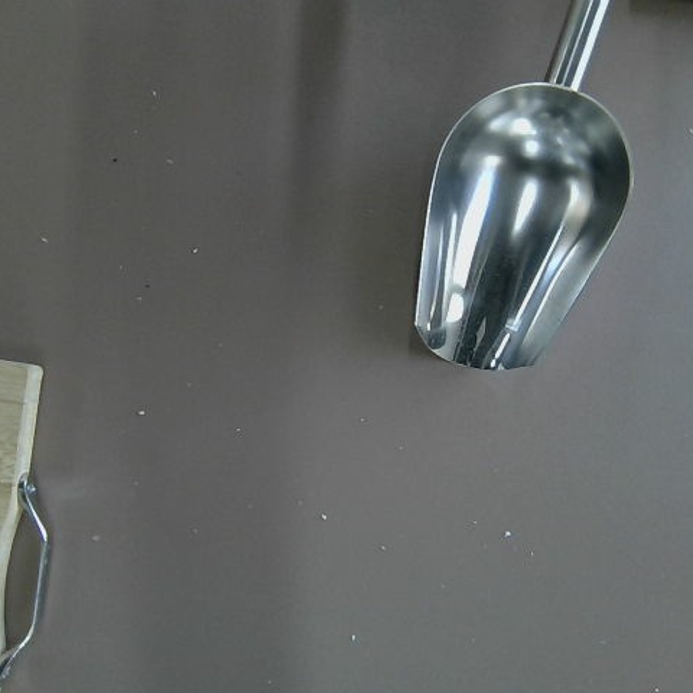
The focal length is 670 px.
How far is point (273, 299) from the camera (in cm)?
37.6
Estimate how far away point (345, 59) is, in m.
0.376
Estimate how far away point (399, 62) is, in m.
0.375
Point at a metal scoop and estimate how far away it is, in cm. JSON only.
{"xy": [532, 184], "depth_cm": 34.8}
